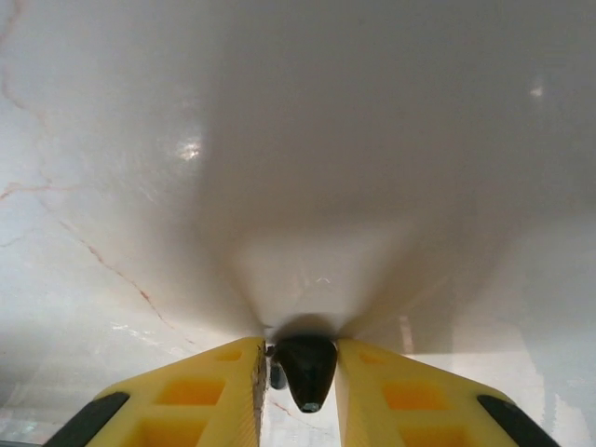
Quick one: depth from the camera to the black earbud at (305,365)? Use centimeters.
Around 8.1 cm.
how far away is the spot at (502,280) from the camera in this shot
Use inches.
It's 2.6 in away.
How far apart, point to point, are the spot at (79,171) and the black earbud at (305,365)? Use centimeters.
It's about 5.9 cm.
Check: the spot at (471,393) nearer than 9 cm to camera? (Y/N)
Y.
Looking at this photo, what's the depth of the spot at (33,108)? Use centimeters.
The depth is 5.2 cm.
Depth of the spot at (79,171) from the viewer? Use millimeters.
60 mm or so.
